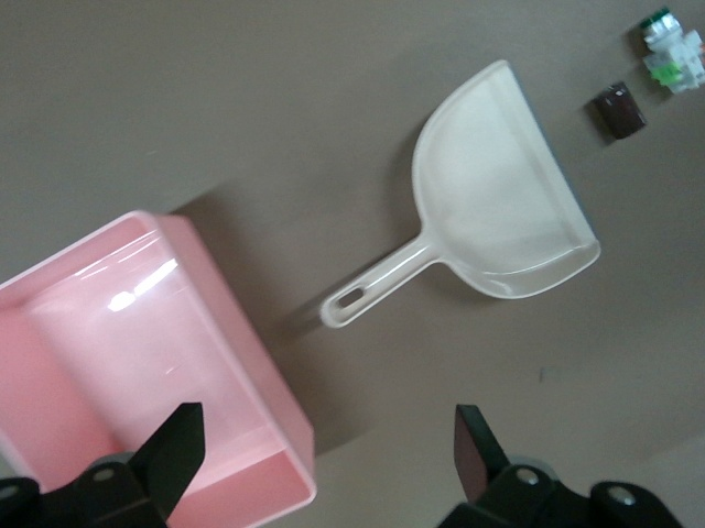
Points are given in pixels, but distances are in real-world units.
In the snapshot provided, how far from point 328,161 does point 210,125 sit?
0.418 feet

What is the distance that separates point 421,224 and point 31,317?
44.8cm

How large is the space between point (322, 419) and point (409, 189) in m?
0.286

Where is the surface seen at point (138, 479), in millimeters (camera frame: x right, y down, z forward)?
(-57, 55, 110)

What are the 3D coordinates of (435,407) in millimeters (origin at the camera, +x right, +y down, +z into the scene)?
(95, 166, 508)

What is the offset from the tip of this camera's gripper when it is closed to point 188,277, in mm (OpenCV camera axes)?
(-139, -54, 216)

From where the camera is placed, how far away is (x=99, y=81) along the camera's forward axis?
1.416 feet

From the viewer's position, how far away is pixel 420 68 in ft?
1.434

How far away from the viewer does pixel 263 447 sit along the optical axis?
51.1 centimetres

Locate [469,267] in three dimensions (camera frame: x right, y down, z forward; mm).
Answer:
(126, -1, 471)

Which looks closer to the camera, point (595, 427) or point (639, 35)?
point (639, 35)

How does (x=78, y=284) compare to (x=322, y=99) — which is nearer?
(x=322, y=99)

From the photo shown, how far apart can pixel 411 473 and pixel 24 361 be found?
18.00 inches

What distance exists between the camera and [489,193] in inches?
18.12

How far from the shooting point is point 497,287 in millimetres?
472

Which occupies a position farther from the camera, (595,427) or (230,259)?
(595,427)

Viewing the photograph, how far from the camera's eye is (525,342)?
0.496 m

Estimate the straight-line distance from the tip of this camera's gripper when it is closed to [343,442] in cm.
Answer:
37.9

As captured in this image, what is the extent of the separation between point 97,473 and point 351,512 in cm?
50.1

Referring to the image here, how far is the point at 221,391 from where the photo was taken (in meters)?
0.497

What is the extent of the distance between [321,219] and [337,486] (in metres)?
0.329

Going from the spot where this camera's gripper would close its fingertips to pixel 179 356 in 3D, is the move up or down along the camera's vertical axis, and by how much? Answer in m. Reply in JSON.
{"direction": "down", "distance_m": 0.039}

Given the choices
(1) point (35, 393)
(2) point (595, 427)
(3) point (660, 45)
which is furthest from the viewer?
(2) point (595, 427)

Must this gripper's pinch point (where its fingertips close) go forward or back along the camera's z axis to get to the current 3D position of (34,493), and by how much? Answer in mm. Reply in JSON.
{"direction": "back", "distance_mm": 65}

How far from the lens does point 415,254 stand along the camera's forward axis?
42.0 centimetres

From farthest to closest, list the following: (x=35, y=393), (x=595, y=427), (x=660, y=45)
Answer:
(x=595, y=427)
(x=35, y=393)
(x=660, y=45)

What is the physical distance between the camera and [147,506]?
0.284ft
